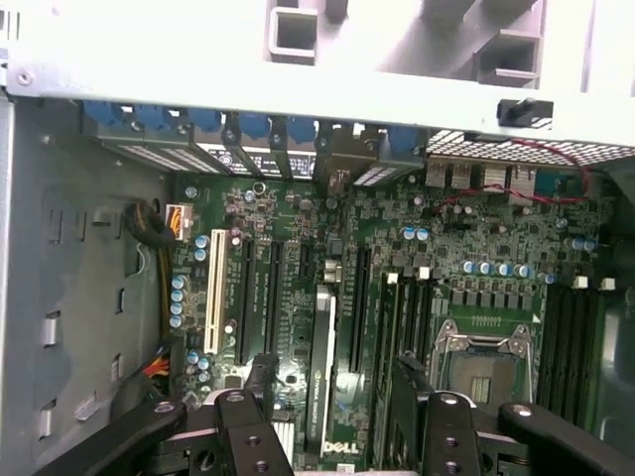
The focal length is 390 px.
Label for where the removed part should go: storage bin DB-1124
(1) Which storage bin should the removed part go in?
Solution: Storage bin DB-1124
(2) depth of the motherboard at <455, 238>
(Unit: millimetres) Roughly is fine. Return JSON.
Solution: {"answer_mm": 285}
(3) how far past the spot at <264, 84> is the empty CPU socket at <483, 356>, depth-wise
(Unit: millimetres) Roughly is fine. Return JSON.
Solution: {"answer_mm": 158}
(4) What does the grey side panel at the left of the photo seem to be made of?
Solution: Metal
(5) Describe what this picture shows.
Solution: A robot gripper is held over the inside of an open desktop computer, with a green circuit board, card slots, memory slots and cables in view.
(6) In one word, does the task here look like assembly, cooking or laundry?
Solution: Assembly
